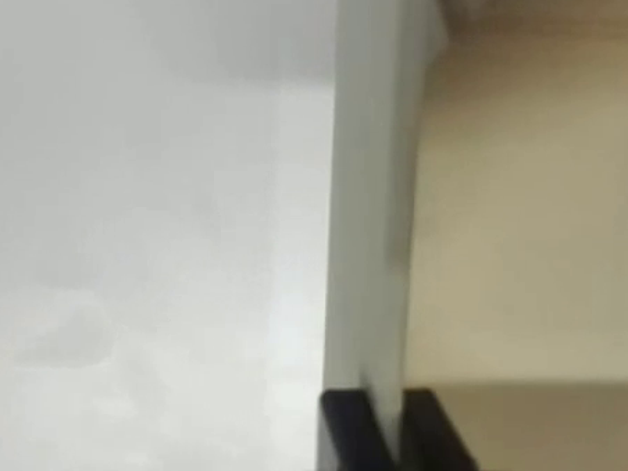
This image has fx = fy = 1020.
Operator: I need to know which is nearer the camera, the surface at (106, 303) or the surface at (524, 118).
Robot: The surface at (524, 118)
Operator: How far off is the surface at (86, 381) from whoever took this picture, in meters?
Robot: 0.374m
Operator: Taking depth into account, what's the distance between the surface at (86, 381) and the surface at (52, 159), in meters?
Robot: 0.086m
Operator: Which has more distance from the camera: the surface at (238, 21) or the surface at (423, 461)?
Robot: The surface at (238, 21)
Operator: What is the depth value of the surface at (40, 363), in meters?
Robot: 0.370m
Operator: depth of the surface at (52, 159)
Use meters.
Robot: 0.345m
